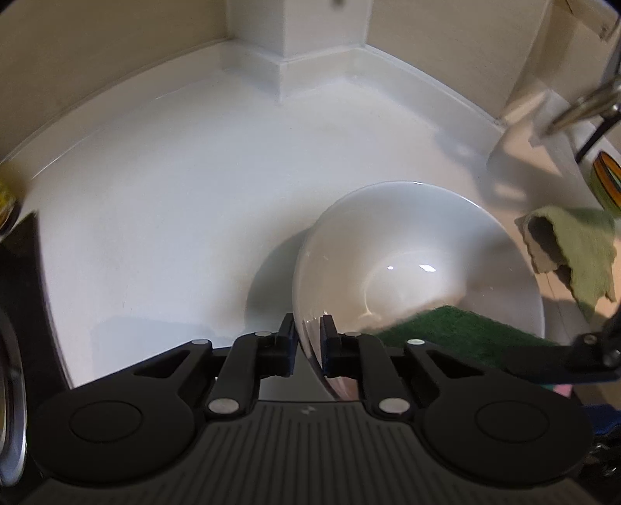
Of the spot at pixel (279,436) and the spot at pixel (221,256), the shallower in depth is the spot at pixel (279,436).
The scene depth at the spot at pixel (417,97) is 11.4 inches.
The Euclidean distance from the spot at pixel (279,436) to the spot at pixel (417,97) measures 15.9 inches.
Along the camera's viewing axis, the spot at pixel (313,123) is 10.1 inches out.
The range from the camera to the spot at pixel (345,316) is 6.8 inches.
